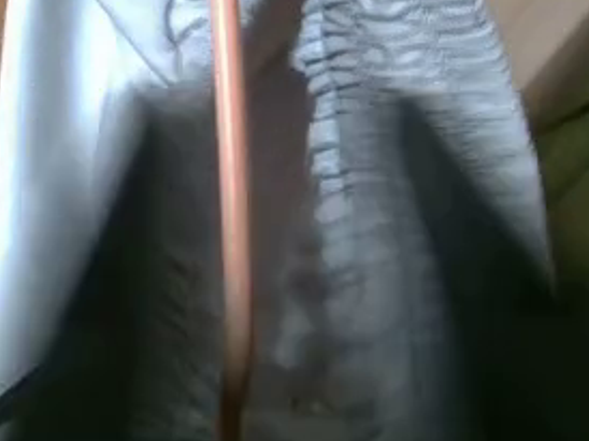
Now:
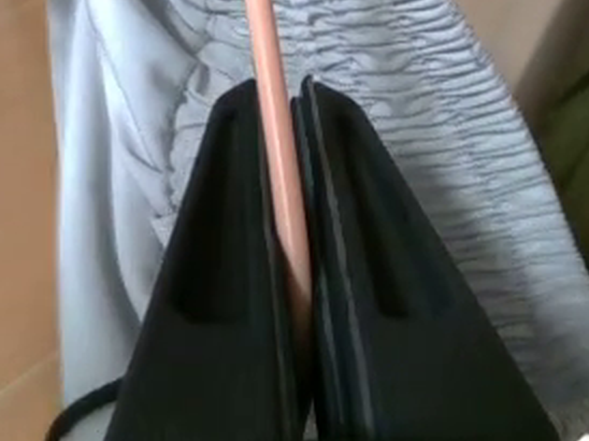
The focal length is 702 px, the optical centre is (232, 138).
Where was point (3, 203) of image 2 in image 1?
out of view
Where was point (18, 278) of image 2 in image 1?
out of view
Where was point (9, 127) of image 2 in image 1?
out of view
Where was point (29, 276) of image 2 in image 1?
out of view
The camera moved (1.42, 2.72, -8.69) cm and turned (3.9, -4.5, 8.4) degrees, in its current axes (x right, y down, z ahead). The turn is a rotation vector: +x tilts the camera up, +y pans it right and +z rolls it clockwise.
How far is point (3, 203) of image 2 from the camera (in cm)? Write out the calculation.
In image 1: out of view, so can't triangulate
Estimated depth ≈ 138.6 cm
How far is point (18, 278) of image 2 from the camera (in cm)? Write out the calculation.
In image 1: out of view, so can't triangulate
Estimated depth ≈ 127.5 cm
